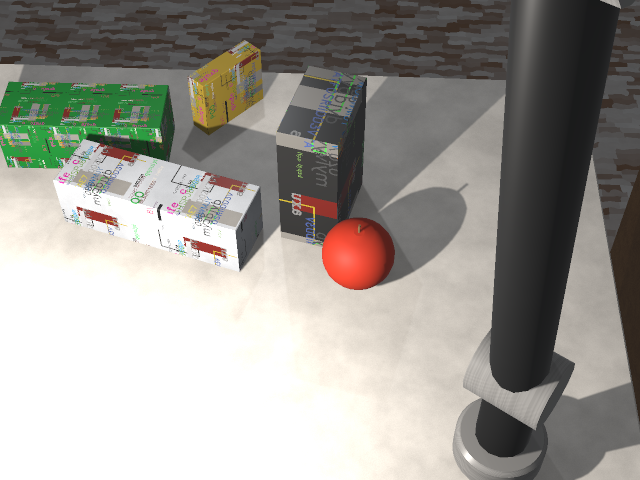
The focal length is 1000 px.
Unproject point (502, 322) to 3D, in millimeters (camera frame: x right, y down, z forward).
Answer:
(129, 58, 708)

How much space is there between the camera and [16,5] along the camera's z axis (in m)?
2.553

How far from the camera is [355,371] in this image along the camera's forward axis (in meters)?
0.986

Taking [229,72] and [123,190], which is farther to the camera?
[229,72]

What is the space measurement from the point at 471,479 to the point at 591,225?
348 mm

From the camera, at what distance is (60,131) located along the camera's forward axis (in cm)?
111.5

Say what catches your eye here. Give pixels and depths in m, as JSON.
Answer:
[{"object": "box", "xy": [320, 154], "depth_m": 0.977}]

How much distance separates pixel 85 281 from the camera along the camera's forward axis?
1.058 m

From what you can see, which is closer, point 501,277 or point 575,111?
point 575,111

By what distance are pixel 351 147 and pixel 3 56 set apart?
1646 millimetres

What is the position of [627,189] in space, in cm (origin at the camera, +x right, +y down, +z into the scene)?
(65.8, -10.8, 214.3)

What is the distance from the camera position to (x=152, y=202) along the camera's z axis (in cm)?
103.9

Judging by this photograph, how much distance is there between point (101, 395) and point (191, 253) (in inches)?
7.28

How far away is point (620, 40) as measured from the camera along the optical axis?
2.460 meters

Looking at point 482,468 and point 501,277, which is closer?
point 501,277

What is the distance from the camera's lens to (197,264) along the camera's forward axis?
42.21 inches

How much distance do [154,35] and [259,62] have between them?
1360 millimetres

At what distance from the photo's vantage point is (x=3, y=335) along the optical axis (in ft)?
3.327
